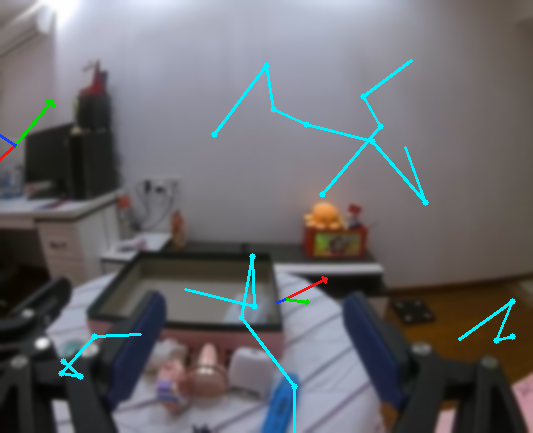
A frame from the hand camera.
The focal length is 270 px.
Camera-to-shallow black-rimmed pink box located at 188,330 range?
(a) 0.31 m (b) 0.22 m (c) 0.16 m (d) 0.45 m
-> a
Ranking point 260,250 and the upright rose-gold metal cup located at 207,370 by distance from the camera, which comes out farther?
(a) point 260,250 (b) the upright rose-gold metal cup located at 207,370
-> a
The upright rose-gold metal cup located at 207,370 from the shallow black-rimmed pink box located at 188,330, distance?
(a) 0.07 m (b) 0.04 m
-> a
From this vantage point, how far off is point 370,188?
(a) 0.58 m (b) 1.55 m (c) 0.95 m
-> b
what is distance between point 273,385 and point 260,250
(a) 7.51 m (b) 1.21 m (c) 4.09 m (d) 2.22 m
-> b
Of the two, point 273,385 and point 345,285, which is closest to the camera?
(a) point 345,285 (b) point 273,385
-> b
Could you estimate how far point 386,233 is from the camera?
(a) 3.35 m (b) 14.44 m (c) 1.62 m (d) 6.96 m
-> c
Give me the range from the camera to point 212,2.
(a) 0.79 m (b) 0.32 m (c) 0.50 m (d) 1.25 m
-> d
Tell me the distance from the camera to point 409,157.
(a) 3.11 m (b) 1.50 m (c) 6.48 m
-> b
